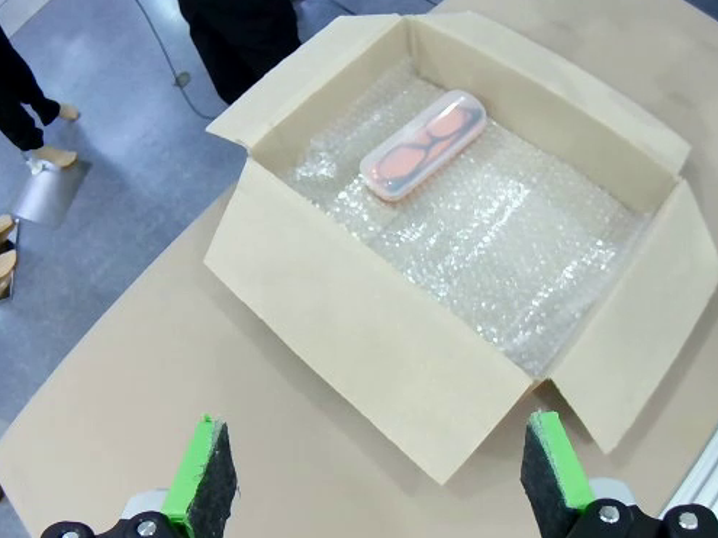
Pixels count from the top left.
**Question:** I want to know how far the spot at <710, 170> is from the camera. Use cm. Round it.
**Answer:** approximately 55 centimetres

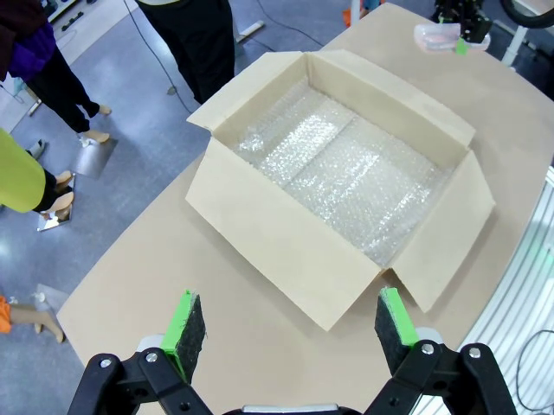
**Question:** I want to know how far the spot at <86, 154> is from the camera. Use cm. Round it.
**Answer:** approximately 189 centimetres

